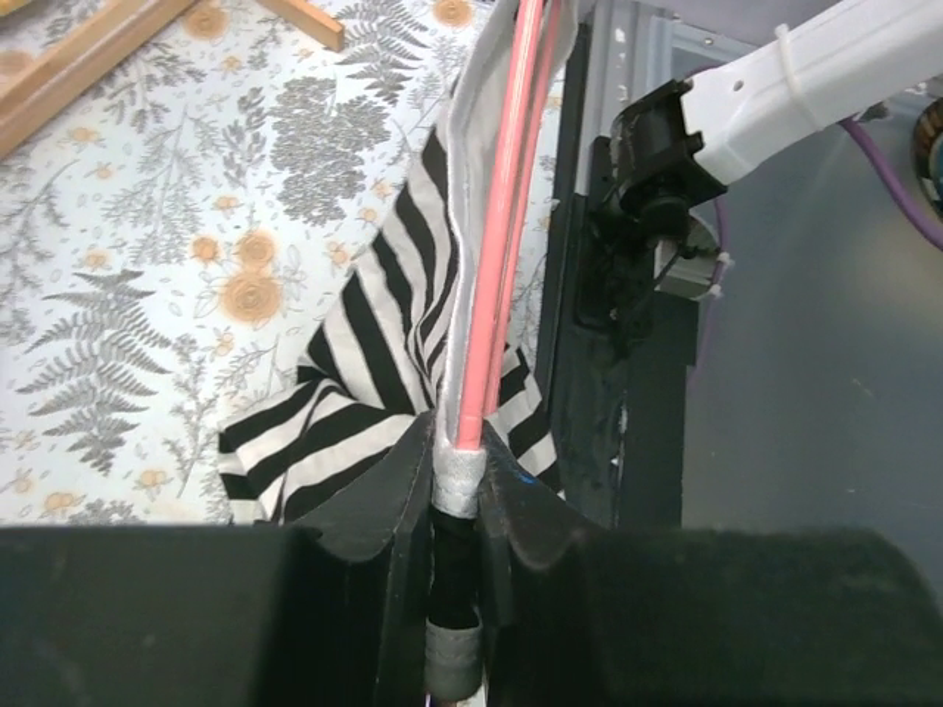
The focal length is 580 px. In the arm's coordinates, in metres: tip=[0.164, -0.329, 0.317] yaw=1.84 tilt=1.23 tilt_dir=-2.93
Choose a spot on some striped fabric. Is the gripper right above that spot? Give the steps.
Striped fabric: at (372, 367)
Spot straight below the gripper: (454, 428)
Offset right in the picture ≈ -0.020 m
Offset up in the picture ≈ 0.099 m
Picture right, in the arm's axes = (cos(yaw), sin(yaw)) = (cos(1.84), sin(1.84)) = (-0.266, 0.964)
Picture up, in the arm's axes = (-sin(yaw), cos(yaw)) = (-0.964, -0.266)
Move = offset right * picture right + offset up * picture up = -0.020 * (-0.266, 0.964) + 0.099 * (-0.964, -0.266) = (-0.090, -0.046) m
Target = tip + move = (0.164, -0.329) + (-0.090, -0.046) = (0.074, -0.375) m
Length of the move = sqrt((-0.090)^2 + (-0.046)^2) = 0.101 m
Lined up (within 0.02 m)? 0.101 >= 0.02, so no
